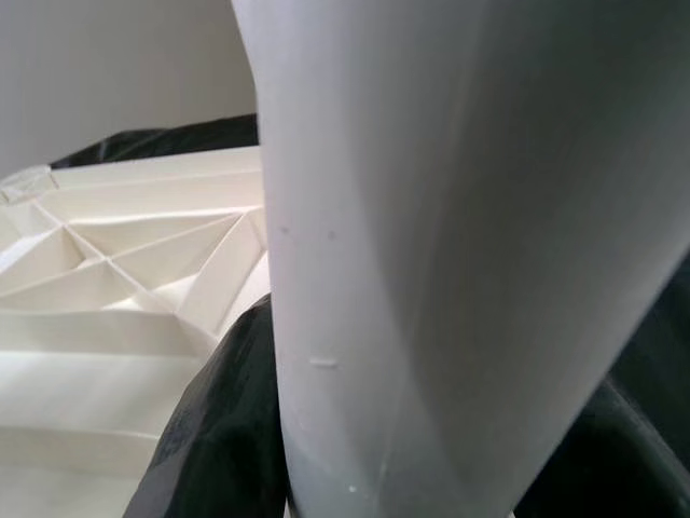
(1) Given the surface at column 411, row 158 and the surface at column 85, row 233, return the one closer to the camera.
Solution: The surface at column 411, row 158.
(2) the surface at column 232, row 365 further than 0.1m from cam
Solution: No.
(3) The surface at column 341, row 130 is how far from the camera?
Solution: 0.045m.
